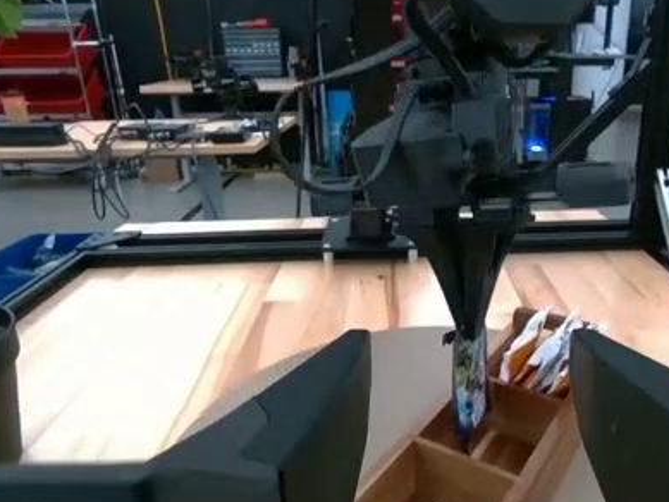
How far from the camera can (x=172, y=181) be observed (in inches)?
162.57

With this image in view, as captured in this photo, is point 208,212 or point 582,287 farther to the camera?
point 208,212

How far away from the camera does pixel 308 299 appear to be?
62.3 centimetres

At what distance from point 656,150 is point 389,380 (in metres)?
0.46

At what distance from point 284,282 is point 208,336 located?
0.13 m

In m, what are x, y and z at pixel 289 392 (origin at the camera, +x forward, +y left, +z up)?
(0.079, 0.006, -0.020)

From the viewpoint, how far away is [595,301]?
0.56m

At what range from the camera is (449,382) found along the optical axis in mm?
447

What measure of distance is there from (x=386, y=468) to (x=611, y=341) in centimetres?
22.9

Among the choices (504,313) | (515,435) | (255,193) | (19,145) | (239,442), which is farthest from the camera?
(255,193)

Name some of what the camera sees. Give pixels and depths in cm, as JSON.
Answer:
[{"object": "dark tea sachet", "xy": [466, 397], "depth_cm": 31.7}]

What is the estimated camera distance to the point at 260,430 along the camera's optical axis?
0.07 metres

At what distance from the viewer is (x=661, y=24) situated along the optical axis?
1.933ft

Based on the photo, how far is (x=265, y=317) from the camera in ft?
1.94

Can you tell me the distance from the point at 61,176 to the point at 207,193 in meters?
2.53

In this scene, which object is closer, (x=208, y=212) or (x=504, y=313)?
(x=504, y=313)

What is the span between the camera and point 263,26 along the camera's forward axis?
390.5 cm

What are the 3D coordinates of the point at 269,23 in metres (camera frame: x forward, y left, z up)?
(3.973, 0.434, 1.572)
